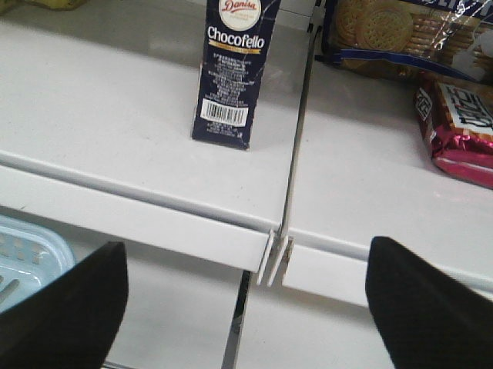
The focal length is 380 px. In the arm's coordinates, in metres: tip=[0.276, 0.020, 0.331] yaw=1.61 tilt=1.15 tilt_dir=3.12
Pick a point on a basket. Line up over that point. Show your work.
Basket: at (28, 242)
Spot straight below the gripper: (221, 349)
Offset right in the picture ≈ -0.174 m
Offset up in the picture ≈ 0.146 m
Picture right, in the arm's axes = (cos(yaw), sin(yaw)) = (cos(1.61), sin(1.61)) = (-0.039, 0.999)
Picture up, in the arm's axes = (-sin(yaw), cos(yaw)) = (-0.999, -0.039)
Move = offset right * picture right + offset up * picture up = -0.174 * (-0.039, 0.999) + 0.146 * (-0.999, -0.039) = (-0.139, -0.180) m
Target = tip + move = (0.276, 0.020) + (-0.139, -0.180) = (0.137, -0.160) m
Distance to move = sqrt((-0.139)^2 + (-0.180)^2) = 0.227 m
Lined up before moving (within 0.02 m)? 0.227 >= 0.02, so no
